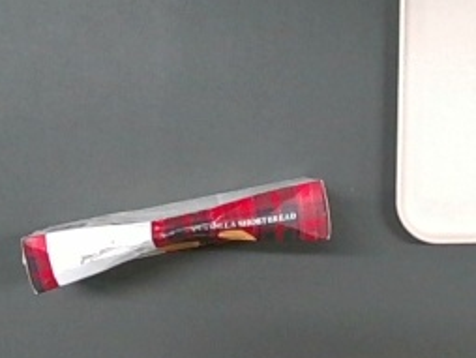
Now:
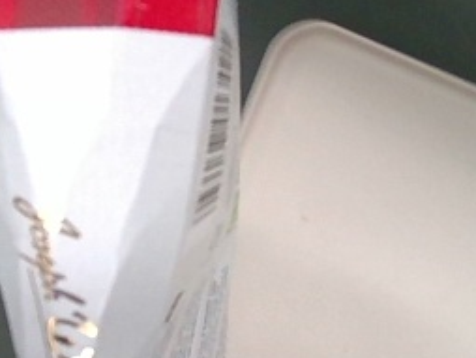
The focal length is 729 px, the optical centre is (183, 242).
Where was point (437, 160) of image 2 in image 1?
out of view
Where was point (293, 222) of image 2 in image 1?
[473, 76]
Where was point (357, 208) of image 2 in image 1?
out of view
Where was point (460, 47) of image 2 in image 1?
out of view
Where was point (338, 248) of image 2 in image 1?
out of view
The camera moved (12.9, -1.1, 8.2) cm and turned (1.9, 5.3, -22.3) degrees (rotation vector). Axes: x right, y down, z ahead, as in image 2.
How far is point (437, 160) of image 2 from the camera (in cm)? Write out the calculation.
Match in image 1: out of view, so can't triangulate
Estimated depth ≈ 51.1 cm
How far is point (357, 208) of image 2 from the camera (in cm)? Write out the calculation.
Match in image 1: out of view, so can't triangulate
Estimated depth ≈ 51.4 cm
